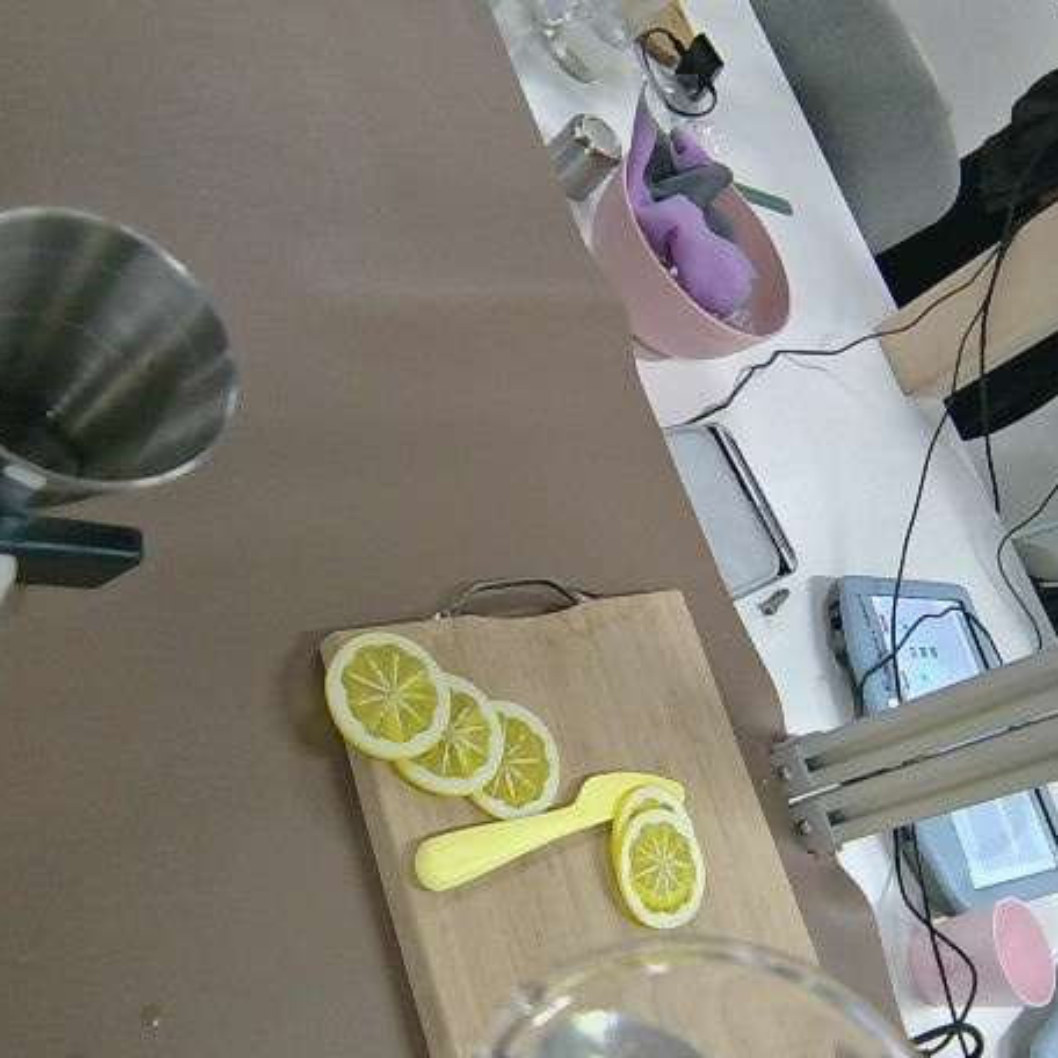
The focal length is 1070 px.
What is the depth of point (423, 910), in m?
0.45
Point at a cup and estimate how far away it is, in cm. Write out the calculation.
Pixel: (1005, 940)
Edge pixels: (910, 952), (1049, 952)
Span in pixels = 1049 - 910 = 139 px
True span ≈ 10.0 cm
Depth = focal length × true span / span in pixels = 1070 × 10.0 / 139 = 77.0 cm
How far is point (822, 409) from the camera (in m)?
1.10
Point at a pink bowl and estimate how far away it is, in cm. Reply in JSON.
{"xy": [669, 323], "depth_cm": 86.0}
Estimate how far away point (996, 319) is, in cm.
116.0
